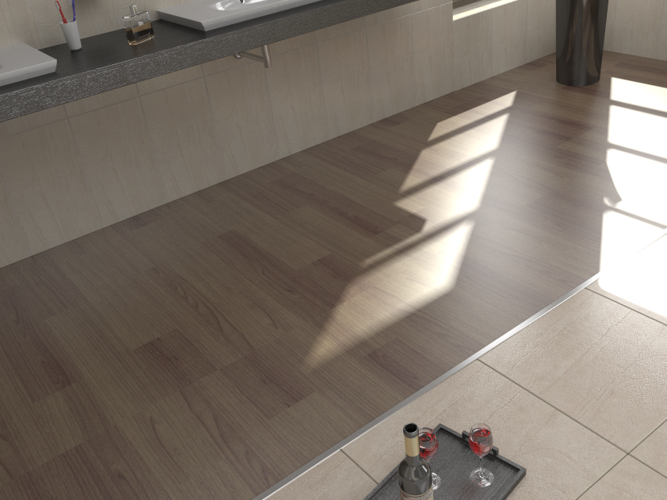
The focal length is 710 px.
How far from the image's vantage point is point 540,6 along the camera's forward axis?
423 cm

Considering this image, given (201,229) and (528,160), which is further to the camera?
(528,160)

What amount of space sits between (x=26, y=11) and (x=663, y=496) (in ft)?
8.33

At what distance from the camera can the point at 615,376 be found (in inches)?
76.1

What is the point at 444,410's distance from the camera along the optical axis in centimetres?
190

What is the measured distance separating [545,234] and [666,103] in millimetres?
1456

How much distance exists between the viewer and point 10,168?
2755mm

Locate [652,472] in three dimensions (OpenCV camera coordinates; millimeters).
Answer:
(741, 517, 1652)

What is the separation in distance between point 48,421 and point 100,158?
126cm

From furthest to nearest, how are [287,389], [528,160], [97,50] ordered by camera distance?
[528,160] → [97,50] → [287,389]

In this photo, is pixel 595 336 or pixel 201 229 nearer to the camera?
pixel 595 336

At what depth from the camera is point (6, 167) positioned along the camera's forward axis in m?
2.75

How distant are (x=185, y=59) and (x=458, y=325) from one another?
1309 millimetres

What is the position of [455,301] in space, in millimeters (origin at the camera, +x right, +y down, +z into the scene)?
(398, 167, 2315)

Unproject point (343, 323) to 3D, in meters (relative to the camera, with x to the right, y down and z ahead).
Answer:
(0.03, 0.23, 2.29)

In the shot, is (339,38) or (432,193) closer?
(432,193)

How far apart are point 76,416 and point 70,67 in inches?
45.0

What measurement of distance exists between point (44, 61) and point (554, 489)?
78.3 inches

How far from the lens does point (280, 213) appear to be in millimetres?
2994

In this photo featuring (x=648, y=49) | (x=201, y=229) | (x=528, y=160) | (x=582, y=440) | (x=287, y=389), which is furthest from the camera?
(x=648, y=49)

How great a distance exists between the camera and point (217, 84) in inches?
124

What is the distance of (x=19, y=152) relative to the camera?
2757 mm

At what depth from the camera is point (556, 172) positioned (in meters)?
3.02
